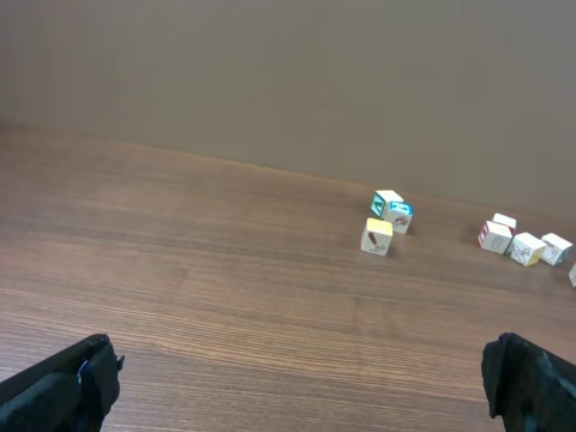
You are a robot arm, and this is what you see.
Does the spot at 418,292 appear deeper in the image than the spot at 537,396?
Yes.
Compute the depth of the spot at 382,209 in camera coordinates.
53.3 centimeters.
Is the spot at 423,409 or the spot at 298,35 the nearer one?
The spot at 423,409.
